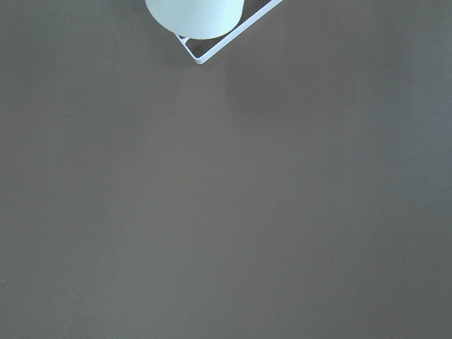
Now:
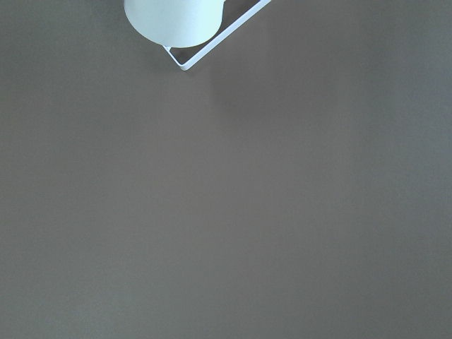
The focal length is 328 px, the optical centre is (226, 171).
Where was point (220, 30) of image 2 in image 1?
[239, 22]
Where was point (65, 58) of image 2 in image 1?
[79, 50]
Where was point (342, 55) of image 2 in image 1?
[360, 52]
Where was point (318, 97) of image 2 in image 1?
[335, 94]
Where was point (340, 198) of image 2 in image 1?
[355, 197]
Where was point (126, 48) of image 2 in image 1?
[141, 40]
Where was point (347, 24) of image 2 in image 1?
[366, 20]
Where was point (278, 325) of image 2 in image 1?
[289, 325]
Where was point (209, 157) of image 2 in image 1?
[223, 152]
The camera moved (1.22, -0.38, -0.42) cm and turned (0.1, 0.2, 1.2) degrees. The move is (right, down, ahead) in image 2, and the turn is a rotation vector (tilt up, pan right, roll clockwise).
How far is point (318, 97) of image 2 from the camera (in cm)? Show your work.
In image 1: (335, 94)
Lens distortion: small
Corrected for the turn = (335, 94) rotated by (-0.1, -0.2, -1.2) degrees = (332, 92)
Disparity in x = 332 − 318 = 14 px
Pixels from centre = 332 − 226 = 106 px
Depth = (focal length × move right − pixels from centre × move ahead) ÷ disparity = (328 × 1.22 − 106 × (-0.42)) ÷ 14 = (400.16 − (-44.52)) ÷ 14 = 444.68 ÷ 14 = 31.8 cm
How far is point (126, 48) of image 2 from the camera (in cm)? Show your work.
In image 1: (141, 40)
Lens distortion: small
Corrected for the turn = (141, 40) rotated by (-0.1, -0.2, -1.2) degrees = (137, 42)
Disparity in x = 137 − 126 = 11 px
Pixels from centre = 137 − 226 = -89 px
Depth = (focal length × move right − pixels from centre × move ahead) ÷ disparity = (328 × 1.22 − (-89) × (-0.42)) ÷ 11 = (400.16 − 37.38) ÷ 11 = 362.78 ÷ 11 = 33.0 cm
